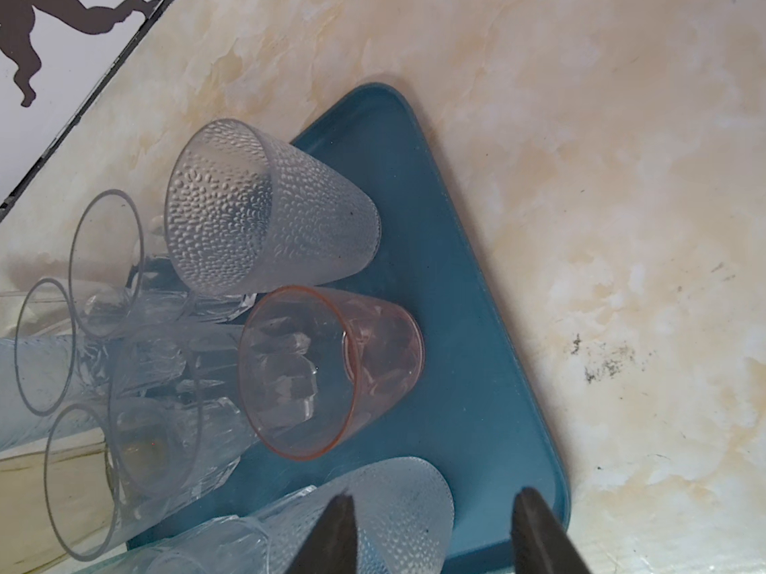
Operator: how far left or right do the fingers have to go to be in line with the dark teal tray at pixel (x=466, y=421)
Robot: Right 1.6 centimetres.
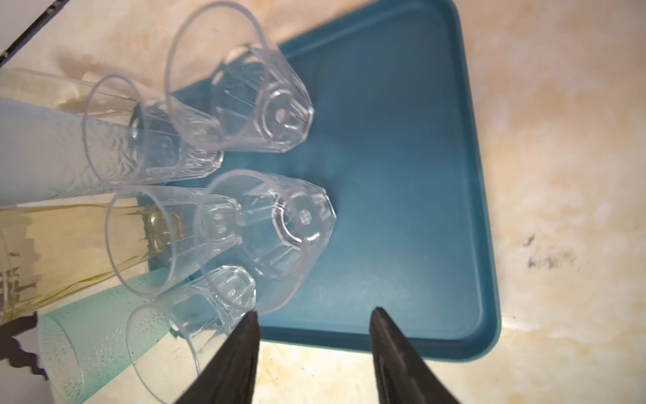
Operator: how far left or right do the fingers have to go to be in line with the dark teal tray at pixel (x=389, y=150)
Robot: Right 6.2 centimetres.
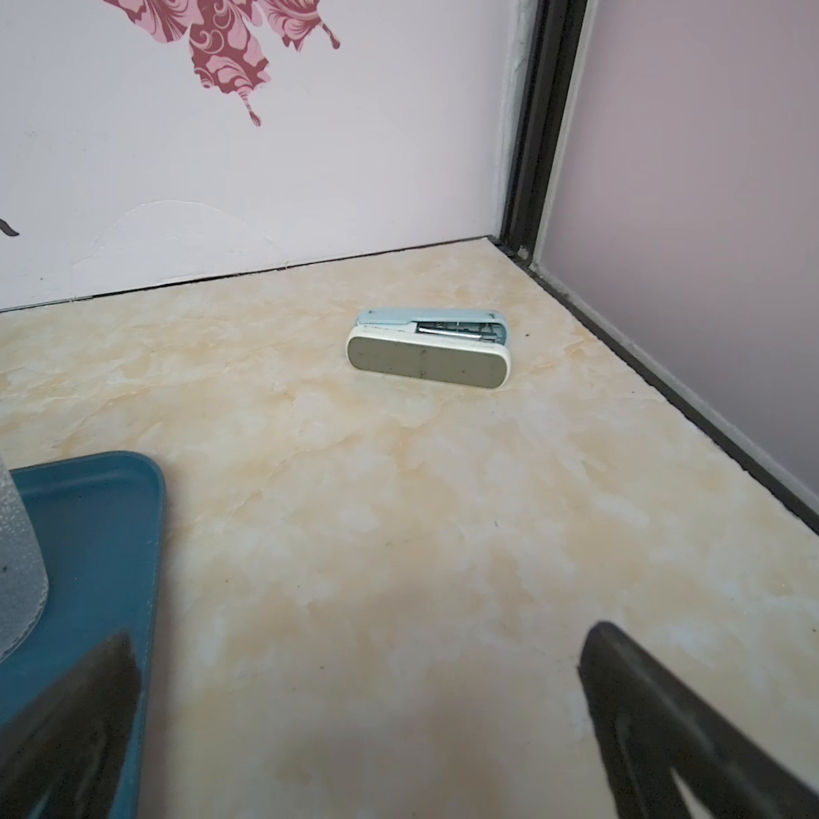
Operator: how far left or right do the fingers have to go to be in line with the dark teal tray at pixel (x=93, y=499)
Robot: Left 14.6 centimetres.
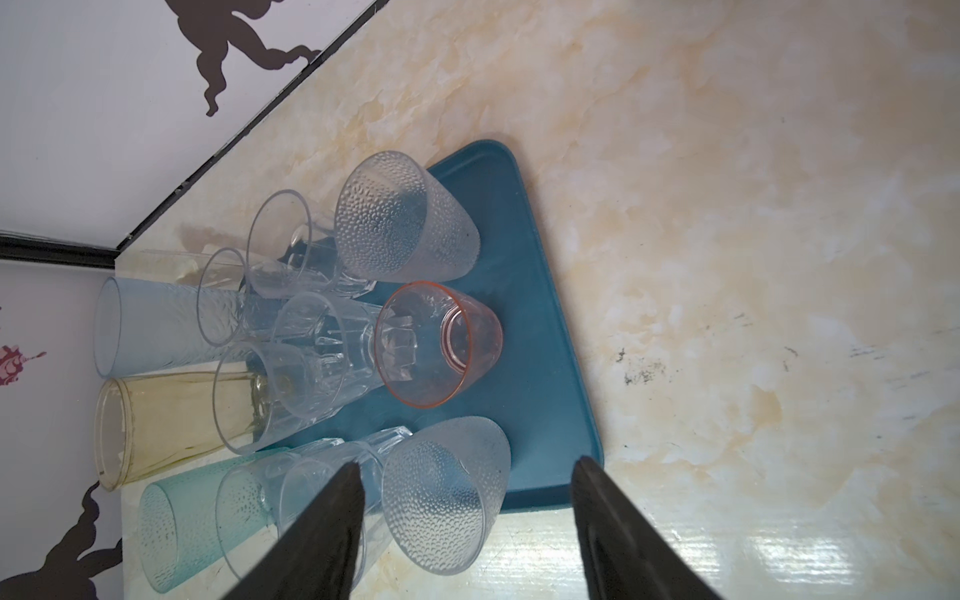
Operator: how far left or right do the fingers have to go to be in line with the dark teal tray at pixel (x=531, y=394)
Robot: Right 4.7 centimetres.
